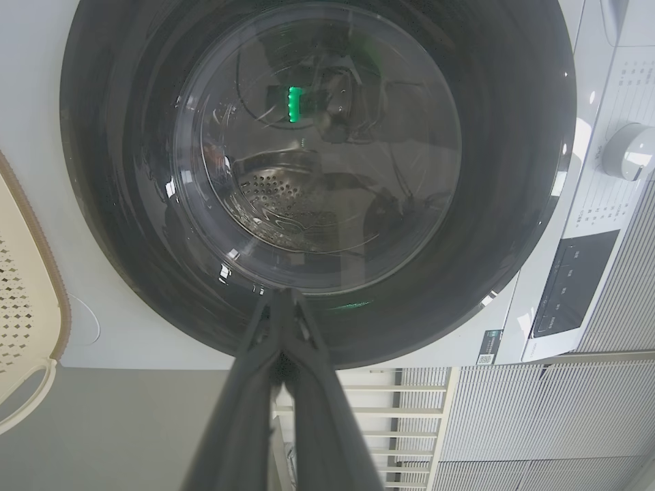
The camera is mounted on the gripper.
Seen from the camera, which is farther off, the spot at 71,393 or the spot at 243,276? Tell me briefly.
The spot at 71,393 is the farther one.
What is the distance between the camera and the spot at 104,362? A rough figure will do. Tell me briefly.
About 0.47 metres from the camera.
The spot at 205,181 or the spot at 532,291, farther from camera? Tell me briefly.
The spot at 532,291 is farther.
How far would I have to move to get from the spot at 532,291 to the spot at 104,362 in a straight line? A rough figure will do. Tell me briefly.
Best guess: 0.62 metres.
For this image, determine the depth of the spot at 114,121. A rough figure will do. Tell me briefly.
Around 0.31 metres.
Is it more than 0.25 metres from the camera to the spot at 260,161? Reply YES or NO.
YES
